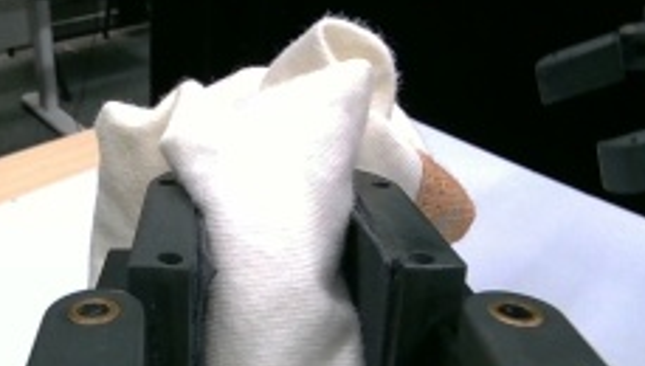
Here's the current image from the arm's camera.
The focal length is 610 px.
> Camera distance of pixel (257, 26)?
Estimated at 5ft.
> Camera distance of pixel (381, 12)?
The depth is 4ft.
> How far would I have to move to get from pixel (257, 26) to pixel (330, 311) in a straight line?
Best guess: 5ft.
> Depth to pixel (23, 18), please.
Estimated at 6ft.
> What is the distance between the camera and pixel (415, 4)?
I'd say 4ft.
